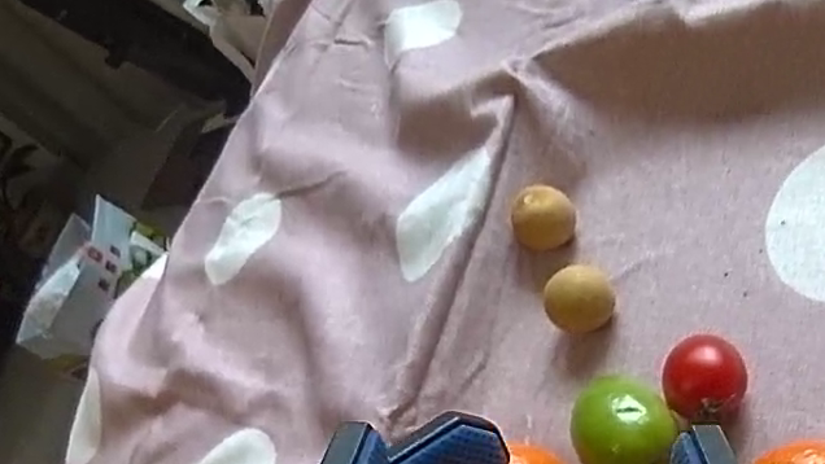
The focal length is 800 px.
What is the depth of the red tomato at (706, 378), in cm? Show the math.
Real span: about 2.7 cm
Edge pixels: (662, 378), (747, 378)
Span in pixels = 747 - 662 = 85 px
Depth = focal length * real span / span in pixels = 800 * 2.7 / 85 = 25.4 cm
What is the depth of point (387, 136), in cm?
46.0
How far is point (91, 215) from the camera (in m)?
1.00
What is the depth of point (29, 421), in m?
1.55
